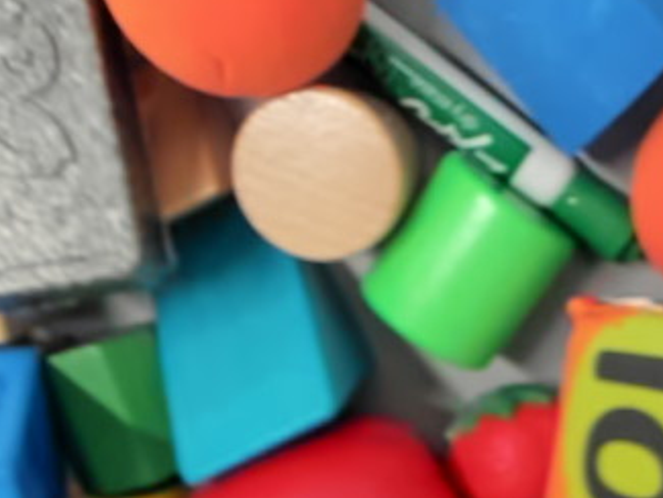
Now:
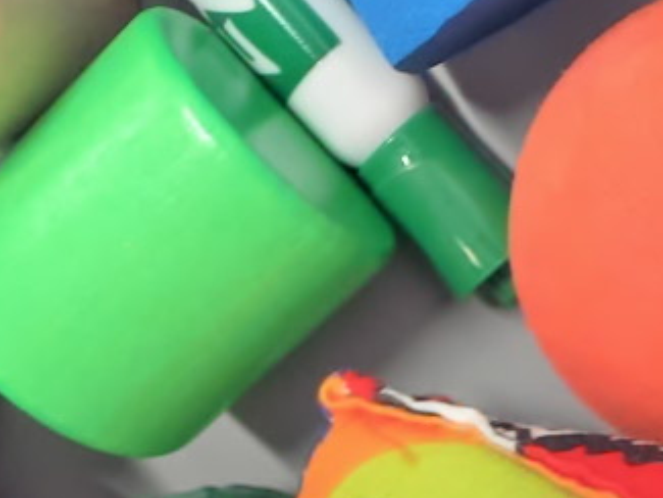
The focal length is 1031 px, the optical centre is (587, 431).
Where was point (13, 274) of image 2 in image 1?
[415, 288]
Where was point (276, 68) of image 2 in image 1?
[504, 167]
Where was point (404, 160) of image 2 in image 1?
[571, 198]
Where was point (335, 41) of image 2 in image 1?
[529, 149]
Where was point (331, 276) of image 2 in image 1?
[552, 261]
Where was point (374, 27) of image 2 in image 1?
[553, 136]
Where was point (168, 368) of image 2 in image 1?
[486, 320]
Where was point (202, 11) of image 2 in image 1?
[462, 148]
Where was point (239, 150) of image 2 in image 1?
[508, 209]
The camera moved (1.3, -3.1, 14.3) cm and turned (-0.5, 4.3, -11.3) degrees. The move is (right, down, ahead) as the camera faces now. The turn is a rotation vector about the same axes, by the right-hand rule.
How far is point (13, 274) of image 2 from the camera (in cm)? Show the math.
In image 1: (415, 288)
Lens distortion: small
With the camera's turn undone = (415, 288) rotated by (0.5, -4.3, 11.3) degrees = (368, 238)
Shift in x = 368 - 13 = 355 px
Pixels from centre = 368 - 587 = -219 px
Depth = (focal length * move right - pixels from centre * move ahead) / shift = (1031 * 1.3 - (-219) * 14.3) / 355 = (1340.3 - (-3131.7)) / 355 = 4472 / 355 = 12.6 cm
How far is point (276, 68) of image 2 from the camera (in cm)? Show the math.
In image 1: (504, 167)
Lens distortion: small
With the camera's turn undone = (504, 167) rotated by (0.5, -4.3, 11.3) degrees = (481, 137)
Shift in x = 481 - 276 = 205 px
Pixels from centre = 481 - 587 = -106 px
Depth = (focal length * move right - pixels from centre * move ahead) / shift = (1031 * 1.3 - (-106) * 14.3) / 205 = (1340.3 - (-1515.8)) / 205 = 2856.1 / 205 = 13.9 cm
